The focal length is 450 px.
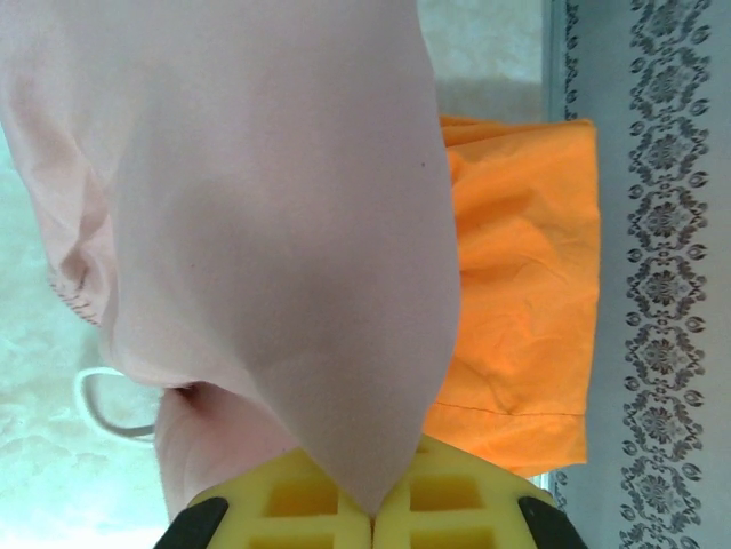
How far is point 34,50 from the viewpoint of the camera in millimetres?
172

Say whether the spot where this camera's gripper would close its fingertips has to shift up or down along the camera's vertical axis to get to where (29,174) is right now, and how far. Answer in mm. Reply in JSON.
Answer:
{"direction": "up", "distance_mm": 79}

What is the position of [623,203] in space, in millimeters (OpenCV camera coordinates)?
(244, -72, 423)

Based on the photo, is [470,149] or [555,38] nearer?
[470,149]

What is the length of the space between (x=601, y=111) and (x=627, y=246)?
0.141 m

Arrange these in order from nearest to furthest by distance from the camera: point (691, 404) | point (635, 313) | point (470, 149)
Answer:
point (470, 149) → point (691, 404) → point (635, 313)

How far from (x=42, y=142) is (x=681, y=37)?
0.470 m

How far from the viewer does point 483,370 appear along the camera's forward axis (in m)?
0.328

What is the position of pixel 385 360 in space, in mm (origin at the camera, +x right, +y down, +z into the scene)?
(3, 14, 76)

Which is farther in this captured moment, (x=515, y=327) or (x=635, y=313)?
(x=635, y=313)

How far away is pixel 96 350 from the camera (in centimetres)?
30.0

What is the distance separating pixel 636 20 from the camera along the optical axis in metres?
0.417

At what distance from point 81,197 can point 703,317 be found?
16.78 inches

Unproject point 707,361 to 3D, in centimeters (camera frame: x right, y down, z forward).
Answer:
(26.8, 6.5, 34.8)

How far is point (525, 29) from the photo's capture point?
16.74 inches

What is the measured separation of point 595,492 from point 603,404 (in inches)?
3.47

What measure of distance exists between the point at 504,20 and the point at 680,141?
7.47 inches

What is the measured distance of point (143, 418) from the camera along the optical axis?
31.0 centimetres

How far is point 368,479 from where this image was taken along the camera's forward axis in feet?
0.221

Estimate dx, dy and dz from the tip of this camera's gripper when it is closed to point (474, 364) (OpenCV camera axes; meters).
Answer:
(0.078, 0.026, 0.233)

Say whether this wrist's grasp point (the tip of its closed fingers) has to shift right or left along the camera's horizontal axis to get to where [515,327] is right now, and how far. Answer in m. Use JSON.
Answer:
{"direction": "right", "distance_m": 0.112}

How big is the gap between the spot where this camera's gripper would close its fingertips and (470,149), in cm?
24.5

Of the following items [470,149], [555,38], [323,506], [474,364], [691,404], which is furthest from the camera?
[555,38]

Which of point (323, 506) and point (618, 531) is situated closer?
point (323, 506)

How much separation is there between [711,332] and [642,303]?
0.202 feet

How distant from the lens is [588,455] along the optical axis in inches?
17.65

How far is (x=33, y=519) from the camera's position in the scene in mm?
287
